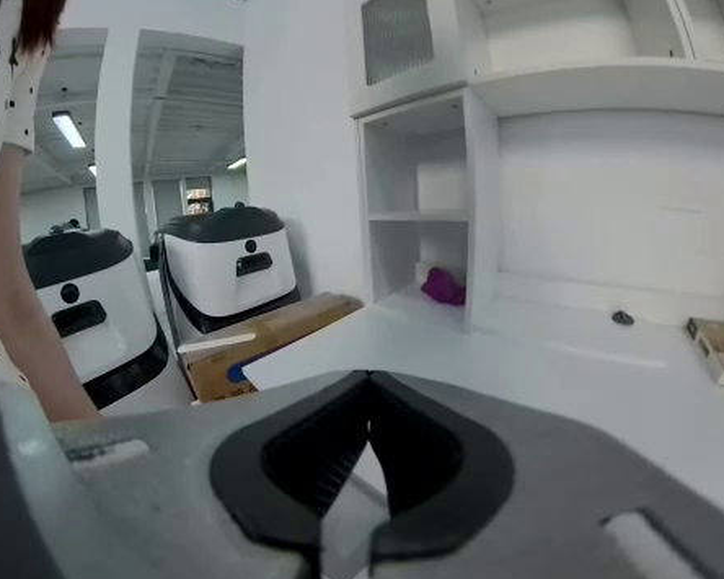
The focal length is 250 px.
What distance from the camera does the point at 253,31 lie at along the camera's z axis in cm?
108.4

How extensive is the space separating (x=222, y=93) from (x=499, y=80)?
3.238 metres

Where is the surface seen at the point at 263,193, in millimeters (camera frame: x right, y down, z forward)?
(-645, -602, 1449)

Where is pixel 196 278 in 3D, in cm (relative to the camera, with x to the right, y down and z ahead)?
(-62.0, -2.5, 83.7)

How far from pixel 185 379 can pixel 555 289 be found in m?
1.284

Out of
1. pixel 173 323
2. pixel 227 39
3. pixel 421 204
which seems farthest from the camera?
pixel 227 39

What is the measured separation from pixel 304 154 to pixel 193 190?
240.07 inches

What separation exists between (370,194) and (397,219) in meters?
0.102

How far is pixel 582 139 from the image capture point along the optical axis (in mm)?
376

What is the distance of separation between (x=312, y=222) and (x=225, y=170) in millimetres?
6088

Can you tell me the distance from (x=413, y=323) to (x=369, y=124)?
0.488 metres

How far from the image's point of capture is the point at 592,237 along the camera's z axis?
17.35 inches

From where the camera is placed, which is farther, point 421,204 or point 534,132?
point 421,204

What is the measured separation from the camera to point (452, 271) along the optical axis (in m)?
0.729

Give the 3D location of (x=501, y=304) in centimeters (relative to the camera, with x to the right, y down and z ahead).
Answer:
(35.9, 4.7, 59.1)

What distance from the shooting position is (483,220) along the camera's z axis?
0.448 metres

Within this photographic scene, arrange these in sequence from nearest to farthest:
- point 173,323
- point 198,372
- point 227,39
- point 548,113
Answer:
point 548,113 < point 198,372 < point 173,323 < point 227,39

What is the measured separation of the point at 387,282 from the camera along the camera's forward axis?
69.7 cm

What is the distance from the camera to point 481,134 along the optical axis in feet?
1.282

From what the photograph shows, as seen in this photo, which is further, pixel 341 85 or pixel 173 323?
pixel 173 323

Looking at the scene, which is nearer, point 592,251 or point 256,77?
point 592,251

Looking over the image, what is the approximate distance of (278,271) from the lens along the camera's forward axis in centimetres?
106.8

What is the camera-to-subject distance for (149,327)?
2.288 ft
